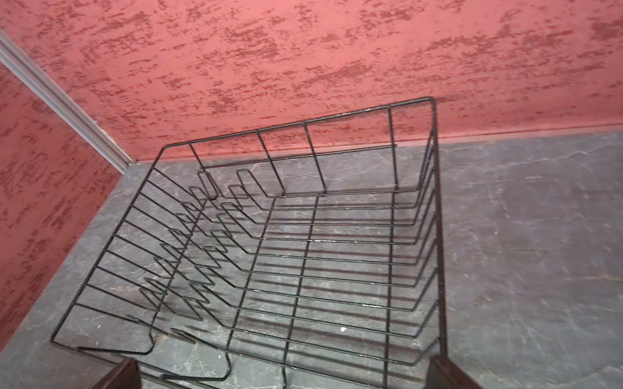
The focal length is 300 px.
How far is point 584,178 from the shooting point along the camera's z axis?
1.255 feet

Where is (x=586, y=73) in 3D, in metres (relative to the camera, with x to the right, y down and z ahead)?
(0.317, -0.131, 0.391)

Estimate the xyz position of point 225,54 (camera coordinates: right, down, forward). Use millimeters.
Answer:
(-140, -209, 473)

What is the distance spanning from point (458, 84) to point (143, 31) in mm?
489

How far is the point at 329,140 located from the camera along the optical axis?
1.865ft

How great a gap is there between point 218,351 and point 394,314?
0.233 meters

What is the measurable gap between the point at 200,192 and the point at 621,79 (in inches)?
24.85

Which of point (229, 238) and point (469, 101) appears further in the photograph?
point (229, 238)

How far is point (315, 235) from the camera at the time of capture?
44.5cm

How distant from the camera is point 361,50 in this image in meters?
0.422

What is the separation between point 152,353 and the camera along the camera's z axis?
412 millimetres

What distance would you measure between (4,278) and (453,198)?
0.875 meters

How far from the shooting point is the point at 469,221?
0.393m

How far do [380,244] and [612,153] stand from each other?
0.279 meters

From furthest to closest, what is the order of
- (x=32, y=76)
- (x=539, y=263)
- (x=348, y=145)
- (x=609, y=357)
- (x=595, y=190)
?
(x=32, y=76) → (x=348, y=145) → (x=595, y=190) → (x=539, y=263) → (x=609, y=357)

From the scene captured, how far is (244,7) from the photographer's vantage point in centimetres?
40.8

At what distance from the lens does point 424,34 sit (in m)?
0.391

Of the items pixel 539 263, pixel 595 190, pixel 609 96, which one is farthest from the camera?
pixel 609 96

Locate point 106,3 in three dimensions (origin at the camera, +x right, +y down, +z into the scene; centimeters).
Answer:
(-32.8, -28.4, 44.9)

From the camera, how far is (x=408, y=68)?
0.428 metres

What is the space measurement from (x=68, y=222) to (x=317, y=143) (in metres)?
0.648

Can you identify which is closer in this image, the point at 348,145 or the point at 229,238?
the point at 229,238

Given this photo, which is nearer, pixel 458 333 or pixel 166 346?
pixel 458 333
